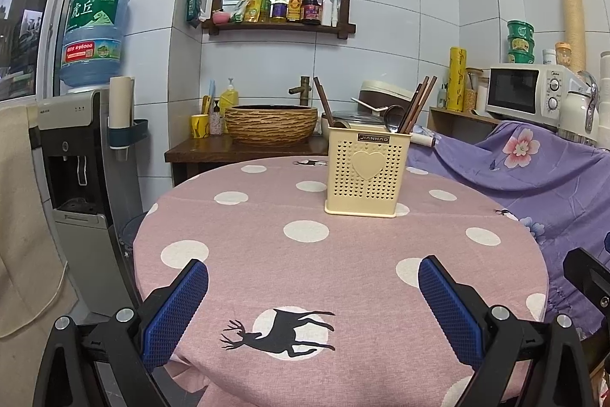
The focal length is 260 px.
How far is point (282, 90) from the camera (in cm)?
127.8
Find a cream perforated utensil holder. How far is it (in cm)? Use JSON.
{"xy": [367, 174], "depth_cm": 44.1}
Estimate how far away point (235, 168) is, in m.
0.69
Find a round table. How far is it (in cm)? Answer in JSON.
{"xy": [339, 281], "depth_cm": 29.8}
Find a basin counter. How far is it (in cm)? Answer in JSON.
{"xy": [271, 122], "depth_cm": 90.3}
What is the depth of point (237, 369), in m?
0.17
